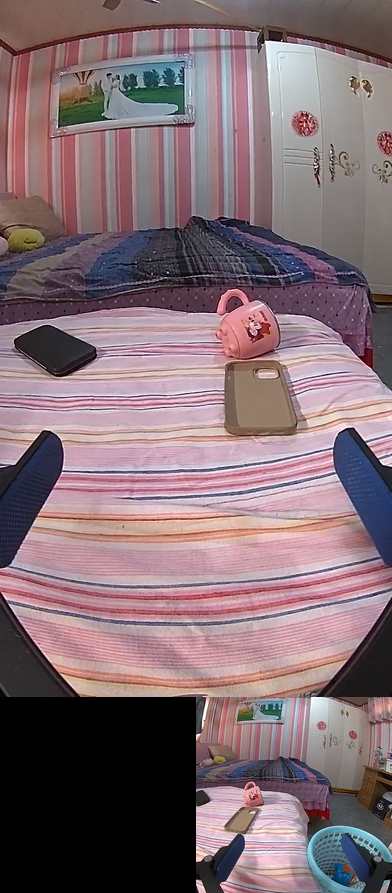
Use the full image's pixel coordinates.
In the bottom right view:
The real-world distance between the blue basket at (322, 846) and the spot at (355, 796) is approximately 2.38 metres.
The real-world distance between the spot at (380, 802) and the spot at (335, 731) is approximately 1.66 metres.
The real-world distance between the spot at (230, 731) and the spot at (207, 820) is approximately 3.09 metres.
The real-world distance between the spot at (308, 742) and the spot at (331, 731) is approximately 0.58 metres.
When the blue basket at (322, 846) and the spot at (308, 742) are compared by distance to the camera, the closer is the blue basket at (322, 846).
